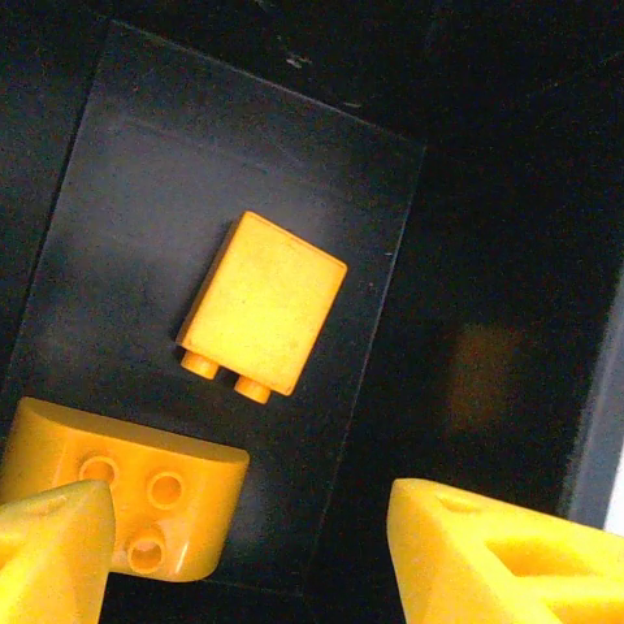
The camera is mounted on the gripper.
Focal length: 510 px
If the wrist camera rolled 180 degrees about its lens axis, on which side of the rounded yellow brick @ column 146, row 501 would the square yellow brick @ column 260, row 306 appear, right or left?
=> left
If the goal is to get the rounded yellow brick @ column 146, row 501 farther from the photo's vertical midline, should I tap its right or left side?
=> right
